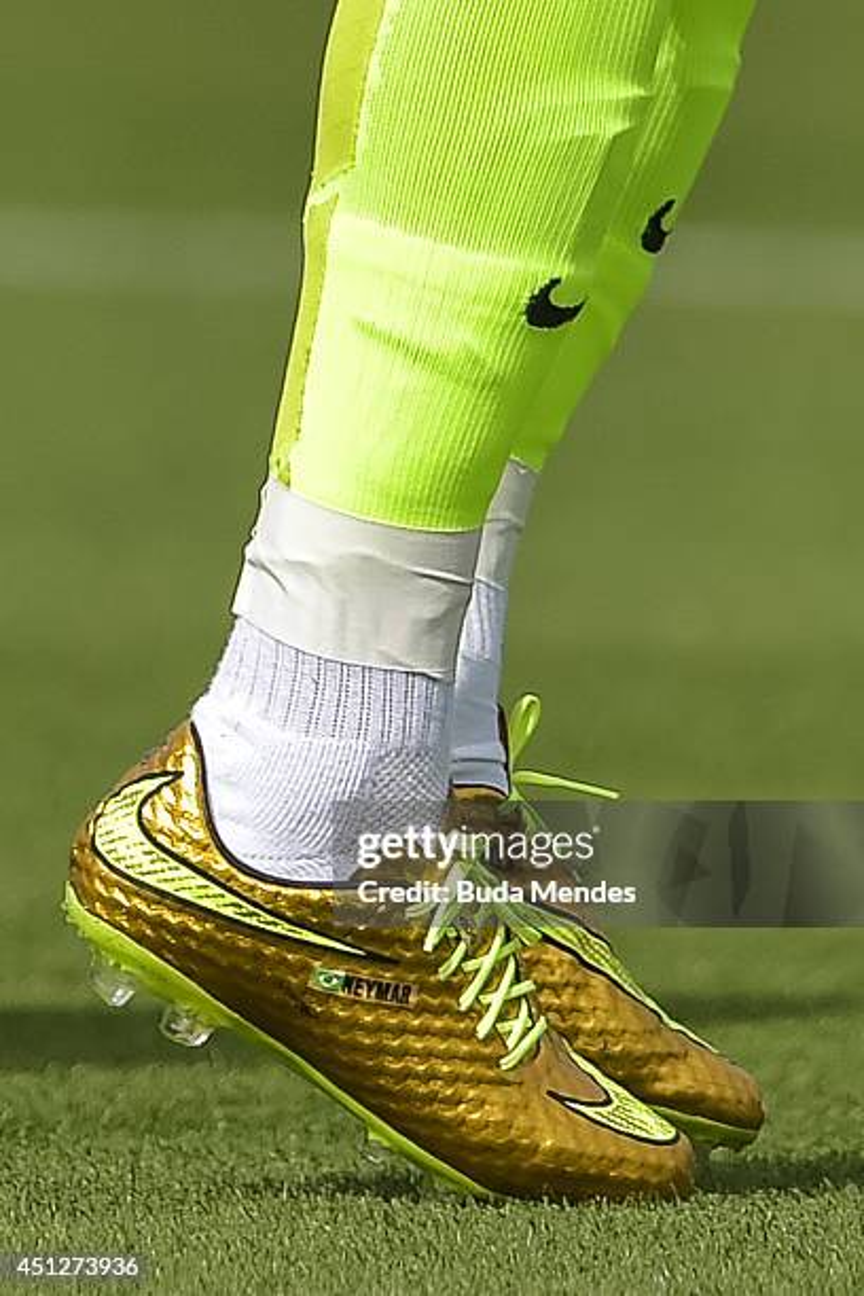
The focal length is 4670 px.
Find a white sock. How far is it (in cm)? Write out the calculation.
Pixel: (490, 638)
Endpoints: (469, 786), (511, 460)
Span in the image = sqrt((511 - 469)^2 + (786 - 460)^2) = 329 px
Actual span ≈ 13.9 cm
Depth = focal length * actual span / span in the image = 4670 * 13.9 / 329 = 197.3 cm
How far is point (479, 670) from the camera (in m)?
1.967
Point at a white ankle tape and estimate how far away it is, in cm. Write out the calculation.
Pixel: (356, 585)
Endpoints: (246, 553), (462, 617)
Span in the image = sqrt((462 - 246)^2 + (617 - 553)^2) = 225 px
Actual span ≈ 8.7 cm
Depth = focal length * actual span / span in the image = 4670 * 8.7 / 225 = 180.6 cm
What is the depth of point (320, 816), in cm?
181.5
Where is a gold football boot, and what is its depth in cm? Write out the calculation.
Pixel: (358, 1000)
Endpoints: (79, 835), (685, 1191)
Span in the image = sqrt((685 - 79)^2 + (1191 - 835)^2) = 703 px
Actual span ≈ 27.7 cm
Depth = focal length * actual span / span in the image = 4670 * 27.7 / 703 = 184.0 cm
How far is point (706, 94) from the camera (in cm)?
199.1
